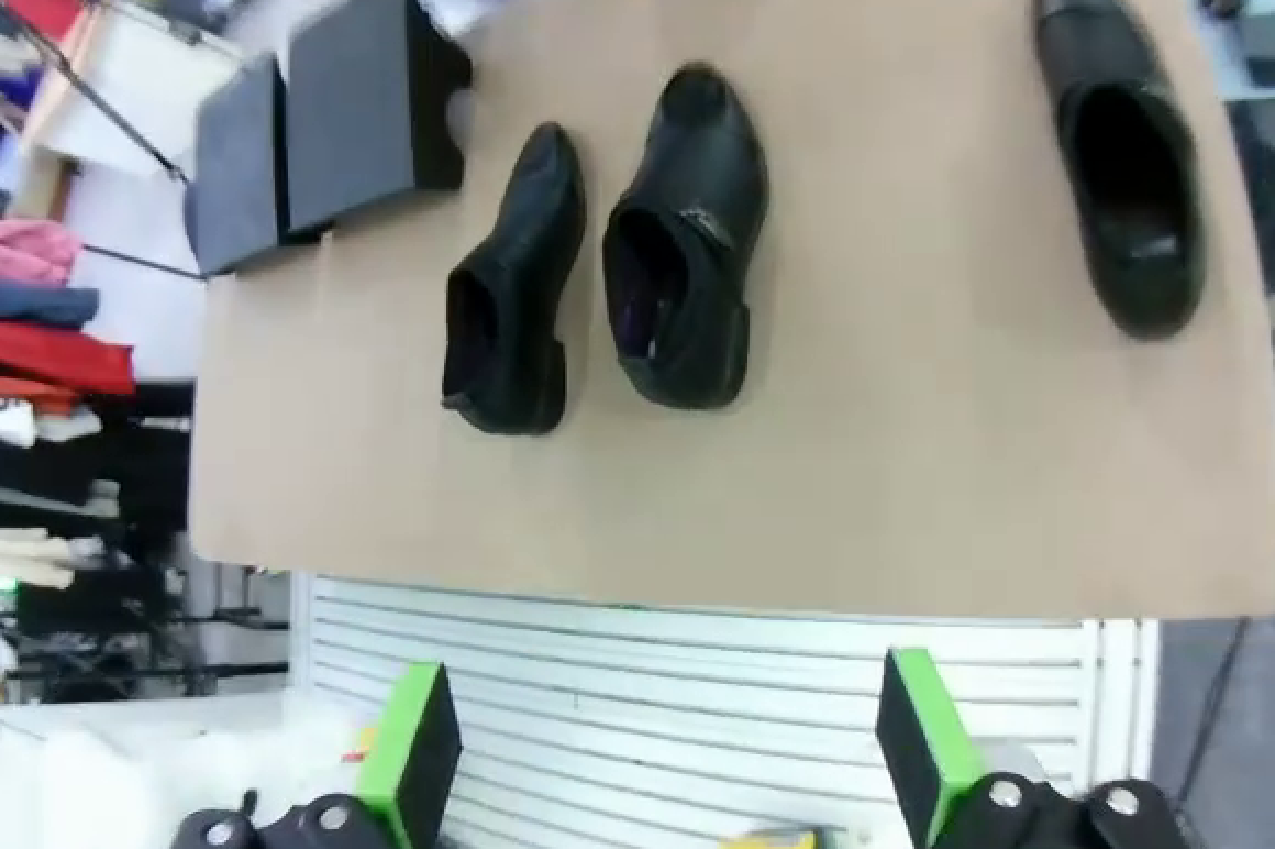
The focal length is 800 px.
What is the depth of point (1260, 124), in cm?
73.0
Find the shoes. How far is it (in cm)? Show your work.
Location: (682, 267)
Opposite edges: (606, 225), (755, 243)
Size in pixels = √((755 − 606)² + (243 − 225)²) = 150 px
True size ≈ 10.5 cm
Depth = focal length × true size / size in pixels = 800 × 10.5 / 150 = 56.0 cm
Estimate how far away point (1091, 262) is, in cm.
38.7
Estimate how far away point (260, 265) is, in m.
0.943
